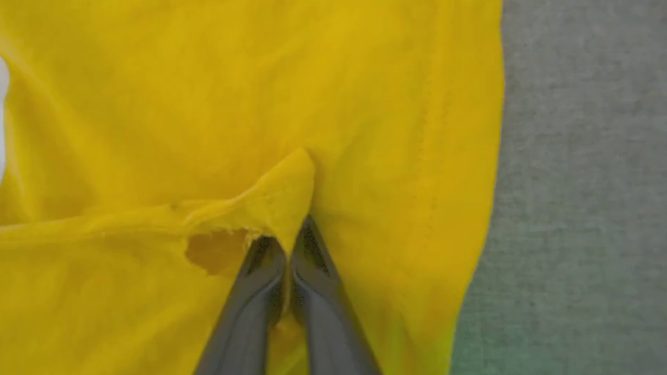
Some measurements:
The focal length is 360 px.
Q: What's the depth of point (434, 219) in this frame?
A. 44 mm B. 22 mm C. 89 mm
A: C. 89 mm
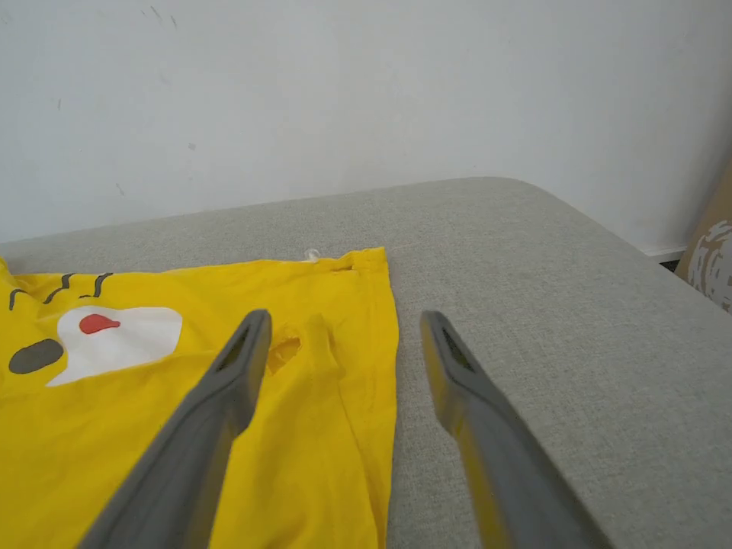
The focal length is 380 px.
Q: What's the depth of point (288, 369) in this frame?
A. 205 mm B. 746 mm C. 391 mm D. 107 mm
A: A. 205 mm
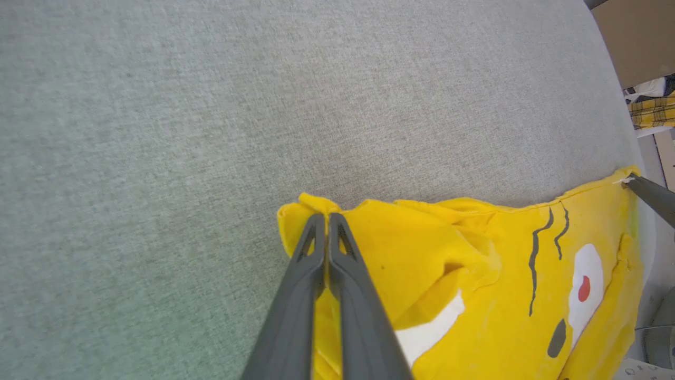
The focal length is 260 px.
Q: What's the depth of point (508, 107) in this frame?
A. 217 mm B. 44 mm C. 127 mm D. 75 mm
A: A. 217 mm
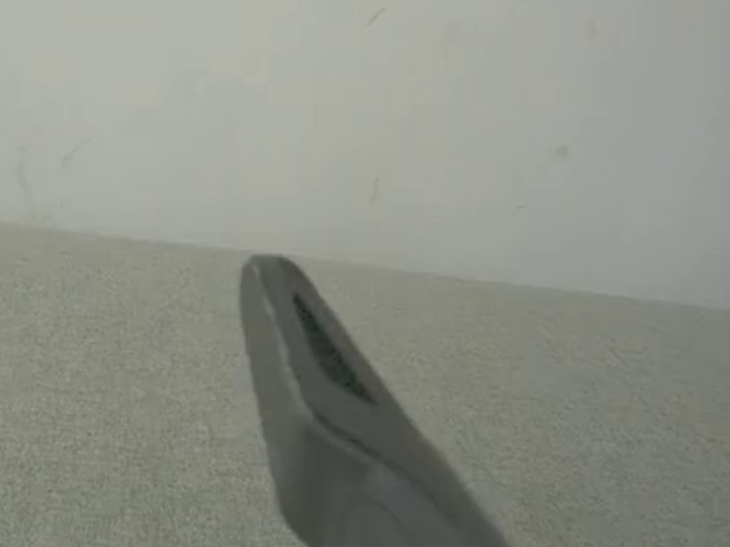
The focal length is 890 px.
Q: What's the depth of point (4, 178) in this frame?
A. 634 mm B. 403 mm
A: A. 634 mm
